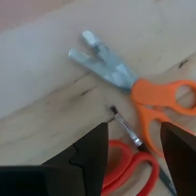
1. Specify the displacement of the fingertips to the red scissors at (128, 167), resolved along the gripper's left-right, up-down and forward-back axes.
Left: 5 millimeters, down: 31 millimeters, forward: 3 millimeters.
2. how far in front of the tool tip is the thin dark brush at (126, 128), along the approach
18 millimeters.
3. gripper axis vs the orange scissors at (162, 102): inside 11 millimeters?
No.
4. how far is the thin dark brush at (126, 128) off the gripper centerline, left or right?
Left: 6 millimeters.
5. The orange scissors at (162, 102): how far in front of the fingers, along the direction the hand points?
29 millimeters.
